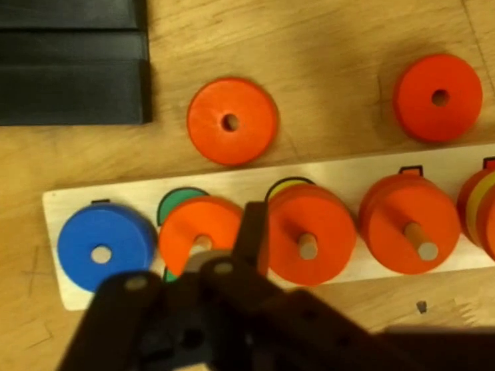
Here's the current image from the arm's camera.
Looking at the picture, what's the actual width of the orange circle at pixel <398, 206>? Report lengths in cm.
I'd put it at 4.0 cm.

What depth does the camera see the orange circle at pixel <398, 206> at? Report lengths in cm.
Its depth is about 19.0 cm.

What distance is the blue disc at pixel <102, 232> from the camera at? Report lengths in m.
Roughly 0.195 m.

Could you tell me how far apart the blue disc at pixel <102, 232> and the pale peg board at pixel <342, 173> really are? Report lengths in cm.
Roughly 10.0 cm.

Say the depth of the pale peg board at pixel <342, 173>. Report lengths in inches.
It's 8.1 in away.

